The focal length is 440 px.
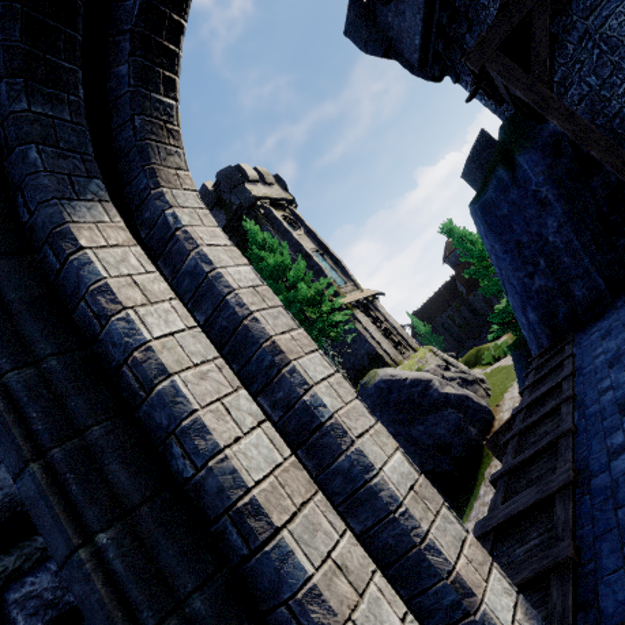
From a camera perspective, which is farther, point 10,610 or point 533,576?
point 533,576

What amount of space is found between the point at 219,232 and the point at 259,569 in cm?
103

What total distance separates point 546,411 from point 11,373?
5.89 metres

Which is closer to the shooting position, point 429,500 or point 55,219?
point 55,219

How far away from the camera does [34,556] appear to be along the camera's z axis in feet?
4.03

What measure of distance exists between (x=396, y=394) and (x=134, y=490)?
79.5ft

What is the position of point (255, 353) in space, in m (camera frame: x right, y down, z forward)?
(-0.17, 0.12, 1.33)

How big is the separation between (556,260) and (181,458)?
9.18 meters

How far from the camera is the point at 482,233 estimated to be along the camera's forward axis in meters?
10.6

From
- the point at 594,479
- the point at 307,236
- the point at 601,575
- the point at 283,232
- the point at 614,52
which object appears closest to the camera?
the point at 601,575

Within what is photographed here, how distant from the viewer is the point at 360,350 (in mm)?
30765

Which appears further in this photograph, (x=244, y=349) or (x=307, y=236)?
(x=307, y=236)

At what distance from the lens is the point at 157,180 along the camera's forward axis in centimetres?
146

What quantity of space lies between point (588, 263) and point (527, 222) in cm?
143

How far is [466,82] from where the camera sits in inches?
490

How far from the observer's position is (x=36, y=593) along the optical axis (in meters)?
1.19

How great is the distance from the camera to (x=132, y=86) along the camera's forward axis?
1427 millimetres

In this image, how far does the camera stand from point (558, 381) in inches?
244

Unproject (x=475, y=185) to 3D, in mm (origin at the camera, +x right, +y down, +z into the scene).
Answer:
(5844, -4542, 14859)

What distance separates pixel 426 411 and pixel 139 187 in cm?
2450

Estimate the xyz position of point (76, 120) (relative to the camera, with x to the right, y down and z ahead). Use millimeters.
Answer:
(-700, -578, 1297)

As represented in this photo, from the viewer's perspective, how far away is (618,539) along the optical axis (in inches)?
106

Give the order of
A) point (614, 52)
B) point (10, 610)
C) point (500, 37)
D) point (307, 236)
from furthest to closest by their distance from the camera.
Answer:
point (307, 236)
point (614, 52)
point (500, 37)
point (10, 610)
